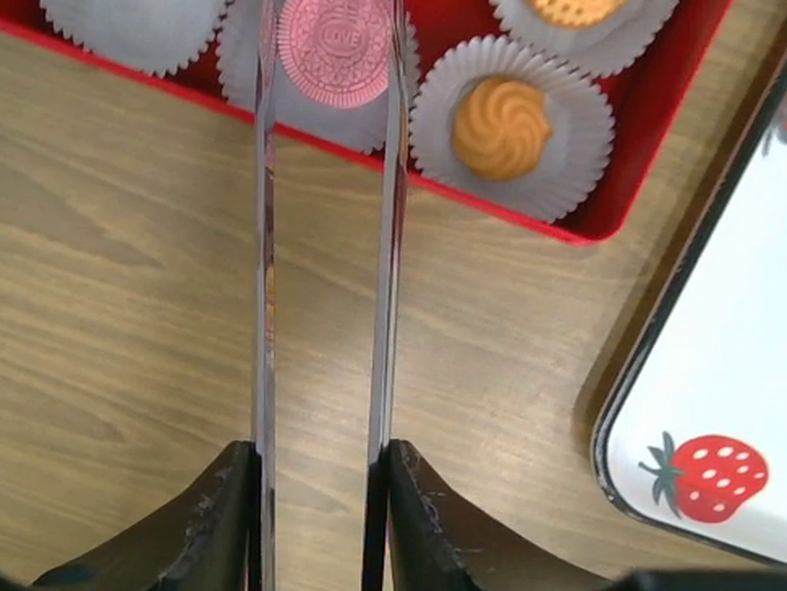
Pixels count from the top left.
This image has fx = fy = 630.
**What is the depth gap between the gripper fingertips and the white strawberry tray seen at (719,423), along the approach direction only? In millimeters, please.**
98 mm

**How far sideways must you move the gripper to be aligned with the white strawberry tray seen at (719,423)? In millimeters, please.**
196 mm to the right

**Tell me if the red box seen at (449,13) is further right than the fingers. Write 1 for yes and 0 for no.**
1

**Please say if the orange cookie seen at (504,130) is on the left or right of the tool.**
Right

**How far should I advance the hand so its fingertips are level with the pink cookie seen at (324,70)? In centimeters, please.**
17.2 cm

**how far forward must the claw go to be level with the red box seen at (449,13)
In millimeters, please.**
197 mm

